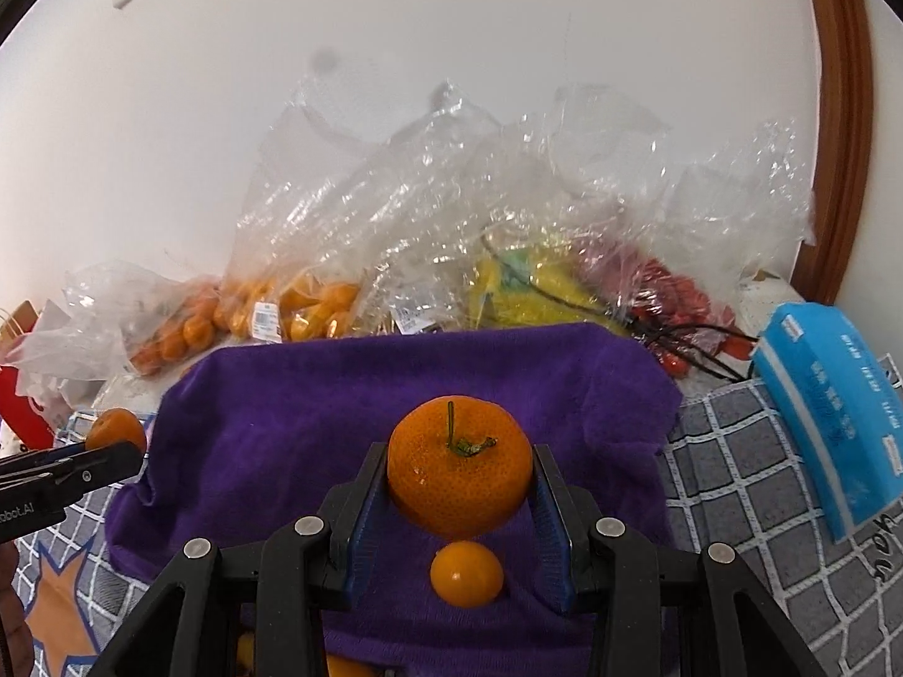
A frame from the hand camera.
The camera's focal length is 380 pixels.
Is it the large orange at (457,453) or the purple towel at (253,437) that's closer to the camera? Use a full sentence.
Of the two, the large orange at (457,453) and the purple towel at (253,437), the one nearest the camera is the large orange.
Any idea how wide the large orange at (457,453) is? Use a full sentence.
From the image, the width of the large orange at (457,453) is estimated at 39 millimeters.
